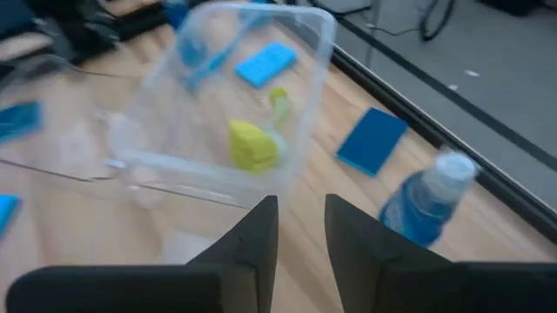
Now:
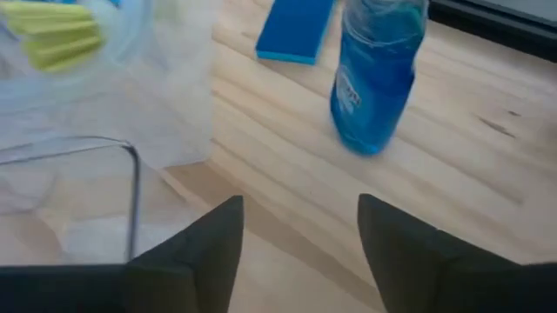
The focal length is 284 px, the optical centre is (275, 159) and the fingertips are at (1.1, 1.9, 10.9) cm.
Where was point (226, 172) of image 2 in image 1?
[295, 241]
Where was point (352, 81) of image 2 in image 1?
[402, 220]
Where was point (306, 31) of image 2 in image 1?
[376, 153]
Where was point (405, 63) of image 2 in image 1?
[438, 228]
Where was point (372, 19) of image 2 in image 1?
[427, 201]
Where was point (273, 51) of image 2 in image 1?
[348, 159]
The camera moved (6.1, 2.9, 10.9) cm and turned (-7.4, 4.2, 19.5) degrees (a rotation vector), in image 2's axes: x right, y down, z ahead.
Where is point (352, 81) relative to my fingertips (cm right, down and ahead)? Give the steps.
Same point in image 1: (402, 220)
Lens distortion: small
With the camera's turn undone = (402, 220) rotated by (7.4, -4.2, -19.5) degrees = (383, 142)
Disparity in y = 142 − 81 = 61 px
Pixels from centre = 142 − 159 = -17 px
Depth = (focal length × move down − pixels from centre × move ahead) ÷ disparity = (284 × 2.9 − (-17) × 10.9) ÷ 61 = (823.6 − (-185.3)) ÷ 61 = 1008.9 ÷ 61 = 16.5 cm
Right of the camera = (x − centre x) × depth ÷ focal length = (352 − 275) × 16.5 ÷ 284 = 4.5 cm
Down from the camera = (y − centre y) × depth ÷ focal length = (81 − 159) × 16.5 ÷ 284 = -4.5 cm
From the fingertips = (right, down, depth) − fingertips = (4.5, -4.5, 16.5) − (1.1, 1.9, 10.9) = (3.4, -6.4, 5.6) cm
Would the fingertips close on that exact spot? no
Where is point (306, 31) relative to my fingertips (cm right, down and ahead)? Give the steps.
Same point in image 1: (376, 153)
Lens distortion: small
With the camera's turn undone = (376, 153) rotated by (7.4, -4.2, -19.5) degrees = (341, 87)
Disparity in y = 87 − 31 = 56 px
Pixels from centre = 87 − 159 = -72 px
Depth = (focal length × move down − pixels from centre × move ahead) ÷ disparity = (284 × 2.9 − (-72) × 10.9) ÷ 56 = (823.6 − (-784.8)) ÷ 56 = 1608.4 ÷ 56 = 28.7 cm
Right of the camera = (x − centre x) × depth ÷ focal length = (306 − 275) × 28.7 ÷ 284 = 3.1 cm
Down from the camera = (y − centre y) × depth ÷ focal length = (31 − 159) × 28.7 ÷ 284 = -12.9 cm
From the fingertips = (right, down, depth) − fingertips = (3.1, -12.9, 28.7) − (1.1, 1.9, 10.9) = (2.0, -14.8, 17.8) cm
Would the fingertips close on that exact spot? no
